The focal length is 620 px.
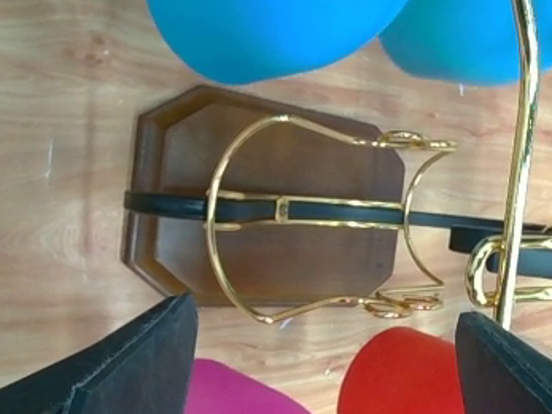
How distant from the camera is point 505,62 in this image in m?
0.291

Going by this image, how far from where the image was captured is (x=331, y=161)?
0.447m

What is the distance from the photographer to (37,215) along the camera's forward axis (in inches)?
13.92

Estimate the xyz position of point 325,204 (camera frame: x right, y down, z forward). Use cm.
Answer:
(3.4, -0.1, 42.8)

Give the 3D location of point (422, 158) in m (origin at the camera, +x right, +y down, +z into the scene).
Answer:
(0.123, -0.040, 0.517)

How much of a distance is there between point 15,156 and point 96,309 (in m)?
0.098

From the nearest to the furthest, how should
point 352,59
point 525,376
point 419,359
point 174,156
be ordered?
point 525,376 → point 419,359 → point 174,156 → point 352,59

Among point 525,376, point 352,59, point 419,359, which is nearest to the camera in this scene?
point 525,376

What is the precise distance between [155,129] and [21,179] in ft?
0.259

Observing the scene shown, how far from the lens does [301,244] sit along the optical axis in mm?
435

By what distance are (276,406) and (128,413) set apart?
0.584 feet

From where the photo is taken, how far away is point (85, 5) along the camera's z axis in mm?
362

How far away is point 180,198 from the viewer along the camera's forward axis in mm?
378

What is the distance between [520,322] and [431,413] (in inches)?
13.86

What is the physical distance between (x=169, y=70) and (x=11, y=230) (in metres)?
0.131

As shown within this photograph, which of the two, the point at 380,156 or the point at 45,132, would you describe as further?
the point at 380,156

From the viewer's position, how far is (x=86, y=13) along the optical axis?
362mm

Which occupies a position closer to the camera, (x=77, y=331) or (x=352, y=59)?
(x=77, y=331)

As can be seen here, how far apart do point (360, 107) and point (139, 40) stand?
6.91 inches

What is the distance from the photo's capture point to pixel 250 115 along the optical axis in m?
0.409

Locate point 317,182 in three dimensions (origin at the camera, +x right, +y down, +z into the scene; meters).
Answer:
(0.030, -0.017, 0.440)

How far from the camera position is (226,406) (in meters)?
0.264

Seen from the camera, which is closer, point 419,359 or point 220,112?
point 419,359
